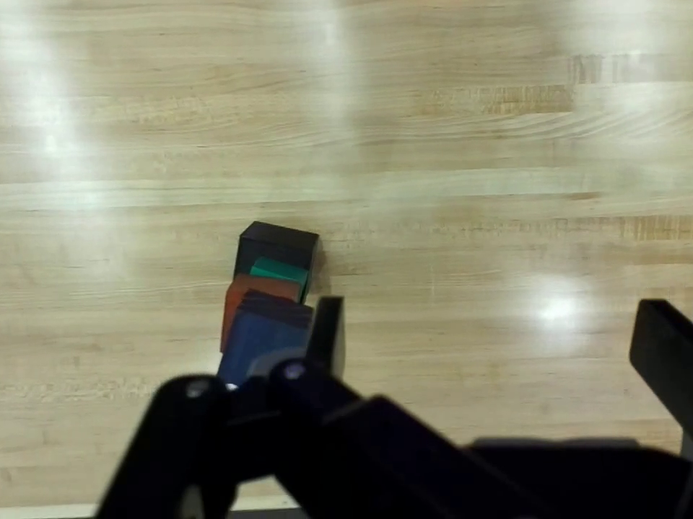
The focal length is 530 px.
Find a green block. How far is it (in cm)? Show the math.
Pixel: (268, 269)
Opposite edges: (255, 260), (305, 286)
Size in pixels = √((305 − 255)² + (286 − 260)²) = 56 px
True size ≈ 4.9 cm
Distance = focal length × true size / size in pixels = 530 × 4.9 / 56 = 46.4 cm
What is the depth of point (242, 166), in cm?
51.7
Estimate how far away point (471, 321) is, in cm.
56.6
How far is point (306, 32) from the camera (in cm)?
48.7
